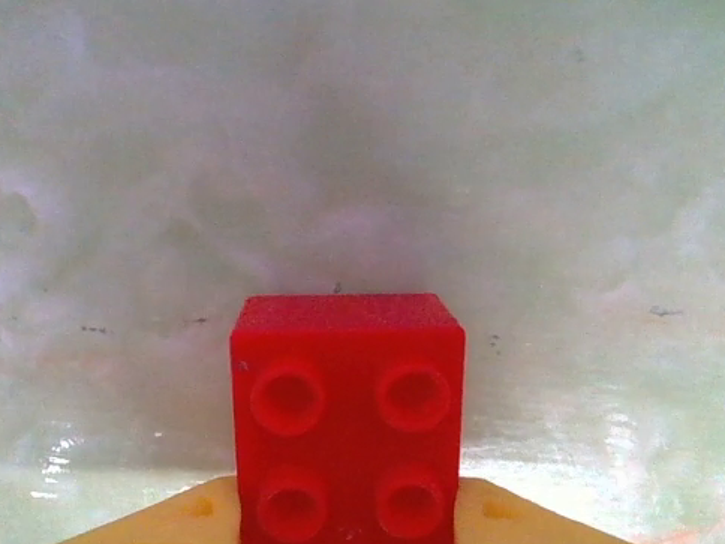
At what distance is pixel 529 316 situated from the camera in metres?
0.102

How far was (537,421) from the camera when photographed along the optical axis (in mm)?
106

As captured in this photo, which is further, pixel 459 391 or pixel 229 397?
pixel 229 397

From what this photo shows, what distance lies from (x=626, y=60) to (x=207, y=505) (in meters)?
0.092

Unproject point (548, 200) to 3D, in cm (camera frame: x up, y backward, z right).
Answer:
(1.2, -9.8, 3.1)

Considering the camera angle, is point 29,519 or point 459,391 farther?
point 29,519

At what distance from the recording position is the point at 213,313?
0.097m

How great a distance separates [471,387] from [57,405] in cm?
7.2

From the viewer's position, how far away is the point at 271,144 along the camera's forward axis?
0.092 metres

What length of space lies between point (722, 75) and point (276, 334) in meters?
0.082

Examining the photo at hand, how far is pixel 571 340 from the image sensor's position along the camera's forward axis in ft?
0.341

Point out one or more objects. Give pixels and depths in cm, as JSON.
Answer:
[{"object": "red lego", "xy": [348, 400], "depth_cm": 7.8}]

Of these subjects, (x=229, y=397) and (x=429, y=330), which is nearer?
(x=429, y=330)

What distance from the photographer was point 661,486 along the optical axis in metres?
0.112

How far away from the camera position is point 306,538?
0.077 metres

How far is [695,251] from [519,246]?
0.031m

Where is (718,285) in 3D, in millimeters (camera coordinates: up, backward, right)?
(-2, -104, 62)

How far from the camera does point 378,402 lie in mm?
76
